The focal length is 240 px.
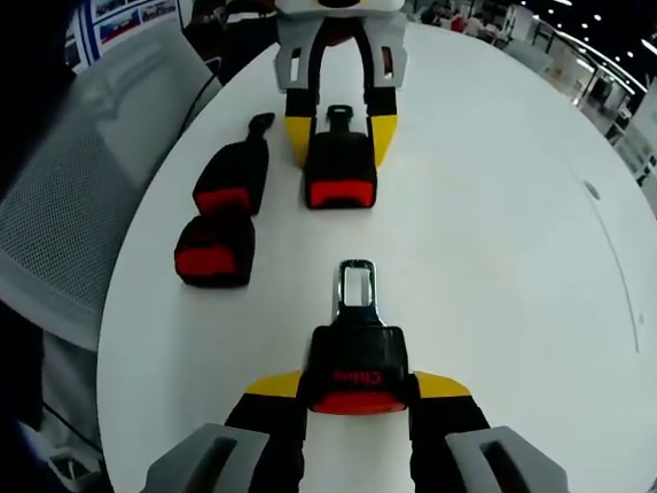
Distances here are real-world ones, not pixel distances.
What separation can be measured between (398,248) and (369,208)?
0.038 meters

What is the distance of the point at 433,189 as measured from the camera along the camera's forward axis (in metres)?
0.193

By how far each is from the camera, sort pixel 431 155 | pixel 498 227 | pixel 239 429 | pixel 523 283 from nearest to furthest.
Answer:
pixel 239 429 → pixel 523 283 → pixel 498 227 → pixel 431 155

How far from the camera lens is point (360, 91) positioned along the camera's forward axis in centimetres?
29.4

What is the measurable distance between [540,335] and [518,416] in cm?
6.5

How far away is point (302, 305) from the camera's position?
0.487ft

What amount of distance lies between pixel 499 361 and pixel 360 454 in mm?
108

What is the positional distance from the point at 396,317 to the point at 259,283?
0.091 meters

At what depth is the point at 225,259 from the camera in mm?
135

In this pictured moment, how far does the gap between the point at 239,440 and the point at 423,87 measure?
0.445 metres

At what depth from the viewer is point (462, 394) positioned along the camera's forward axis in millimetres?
70

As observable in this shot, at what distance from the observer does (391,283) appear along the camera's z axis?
0.153 metres

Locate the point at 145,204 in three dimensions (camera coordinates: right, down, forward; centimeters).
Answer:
(-19.9, -4.7, 20.5)

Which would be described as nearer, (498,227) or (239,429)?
(239,429)

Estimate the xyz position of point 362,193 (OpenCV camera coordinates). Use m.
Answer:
(0.024, -0.038, 0.170)

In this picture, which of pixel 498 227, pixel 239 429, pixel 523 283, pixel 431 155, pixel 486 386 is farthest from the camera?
pixel 431 155

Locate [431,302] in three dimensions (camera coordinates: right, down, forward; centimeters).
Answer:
(6.7, 3.6, 14.5)

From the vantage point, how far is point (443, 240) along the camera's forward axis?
0.168 m

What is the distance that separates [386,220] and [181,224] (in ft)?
0.570

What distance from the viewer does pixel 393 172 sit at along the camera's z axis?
0.669ft

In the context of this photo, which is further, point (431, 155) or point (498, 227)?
point (431, 155)

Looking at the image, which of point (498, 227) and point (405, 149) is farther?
point (405, 149)

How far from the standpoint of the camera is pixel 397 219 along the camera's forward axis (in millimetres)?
178
